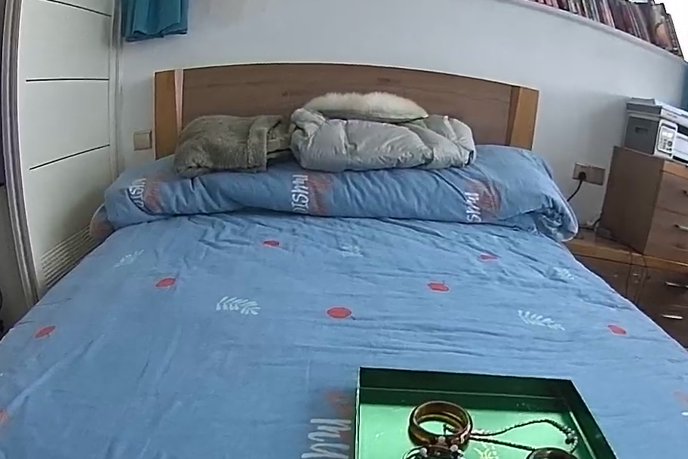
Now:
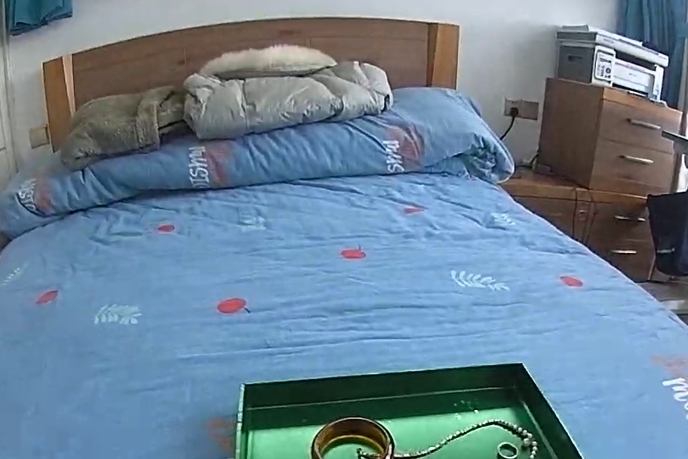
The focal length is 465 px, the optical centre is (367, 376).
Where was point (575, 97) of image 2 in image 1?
[638, 166]
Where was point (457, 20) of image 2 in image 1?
[537, 85]
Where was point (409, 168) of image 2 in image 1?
[485, 219]
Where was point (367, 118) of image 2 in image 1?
[452, 169]
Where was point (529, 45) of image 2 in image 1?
[601, 114]
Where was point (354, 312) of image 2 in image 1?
[440, 331]
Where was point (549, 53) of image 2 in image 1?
[618, 123]
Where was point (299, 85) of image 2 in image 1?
[396, 133]
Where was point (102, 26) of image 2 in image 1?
[214, 47]
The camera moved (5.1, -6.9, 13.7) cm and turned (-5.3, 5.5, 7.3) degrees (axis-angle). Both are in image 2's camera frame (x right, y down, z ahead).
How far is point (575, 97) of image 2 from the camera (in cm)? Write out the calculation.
Match in image 1: (638, 166)
Lens distortion: too large to triangulate
Estimated depth ~ 148.0 cm
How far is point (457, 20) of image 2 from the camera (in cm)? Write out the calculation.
Match in image 1: (537, 85)
Lens distortion: too large to triangulate
Estimated depth ~ 139.6 cm
